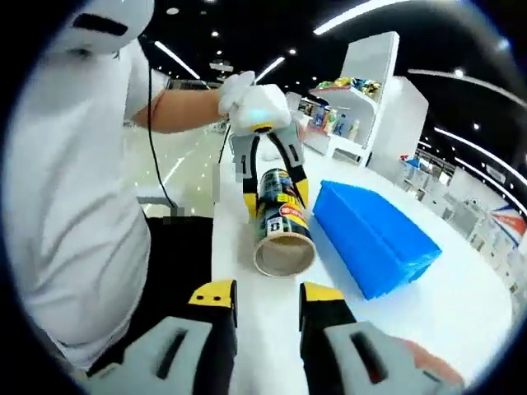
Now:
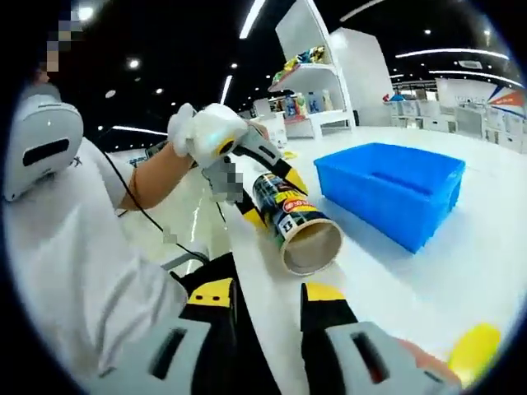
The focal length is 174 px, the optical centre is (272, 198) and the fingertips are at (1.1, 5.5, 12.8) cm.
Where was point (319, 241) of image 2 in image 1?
[294, 253]
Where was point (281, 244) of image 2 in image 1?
[261, 238]
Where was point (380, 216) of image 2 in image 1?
[353, 256]
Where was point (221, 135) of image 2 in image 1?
[264, 117]
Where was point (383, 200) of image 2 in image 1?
[364, 245]
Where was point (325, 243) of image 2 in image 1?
[298, 257]
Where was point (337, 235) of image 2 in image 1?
[310, 256]
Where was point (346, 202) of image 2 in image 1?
[330, 229]
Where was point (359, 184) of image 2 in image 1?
[350, 221]
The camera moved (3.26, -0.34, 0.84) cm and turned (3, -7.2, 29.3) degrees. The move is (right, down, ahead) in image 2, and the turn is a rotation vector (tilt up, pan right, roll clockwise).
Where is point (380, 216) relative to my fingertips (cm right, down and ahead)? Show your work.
Match in image 1: (353, 256)
Lens distortion: large, but it has little effect on this depth
With the camera's turn undone = (353, 256) rotated by (-3, 7.2, -29.3) degrees = (405, 213)
Shift in x = 405 - 380 = 25 px
Pixels from centre = 405 - 272 = 133 px
Depth = (focal length · move right - pixels from centre · move ahead) / shift = (174 · 3.26 - 133 · 0.84) / 25 = (567.24 - 111.72) / 25 = 455.52 / 25 = 18.2 cm
Right of the camera ≈ 13.2 cm
Down from the camera ≈ 2.2 cm
Offset = (right, down, depth) - fingertips = (13.2, 2.2, 18.2) - (1.1, 5.5, 12.8) = (12.1, -3.3, 5.4) cm
Would closing now pinch that exact spot? no
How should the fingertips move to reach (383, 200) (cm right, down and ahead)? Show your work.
Match in image 1: (364, 245)
Lens distortion: large, but it has little effect on this depth
With the camera's turn undone = (364, 245) rotated by (-3, 7.2, -29.3) degrees = (409, 197)
Shift in x = 409 - 383 = 26 px
Pixels from centre = 409 - 272 = 137 px
Depth = (focal length · move right - pixels from centre · move ahead) / shift = (174 · 3.26 - 137 · 0.84) / 26 = (567.24 - 115.08) / 26 = 452.16 / 26 = 17.4 cm
Right of the camera ≈ 13.0 cm
Down from the camera ≈ 0.3 cm
Offset = (right, down, depth) - fingertips = (13.0, 0.3, 17.4) - (1.1, 5.5, 12.8) = (11.9, -5.2, 4.6) cm
Would closing now pinch that exact spot? no
